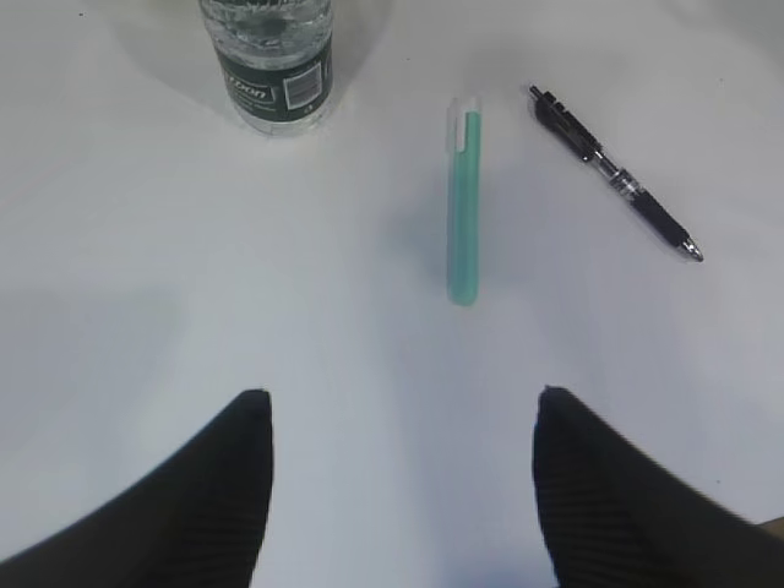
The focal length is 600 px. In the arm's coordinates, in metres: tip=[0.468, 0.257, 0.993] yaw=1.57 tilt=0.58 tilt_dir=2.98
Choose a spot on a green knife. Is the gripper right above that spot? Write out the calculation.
Green knife: at (464, 202)
Going straight down, the gripper lands at: (357, 411)
Error right in the image ≈ 0.061 m
Error up in the image ≈ 0.121 m
Image right, in the arm's axes = (cos(yaw), sin(yaw)) = (cos(1.57), sin(1.57)) = (0.001, 1.000)
Image up, in the arm's axes = (-sin(yaw), cos(yaw)) = (-1.000, 0.001)
Move = error right × image right + error up × image up = 0.061 × (0.001, 1.000) + 0.121 × (-1.000, 0.001) = (-0.121, 0.061) m
Goal = tip + move = (0.468, 0.257) + (-0.121, 0.061) = (0.347, 0.318) m
Distance to move = √((-0.121)² + 0.061²) = 0.136 m
Lined up (within 0.02 m)? 0.136 ≥ 0.02, so no
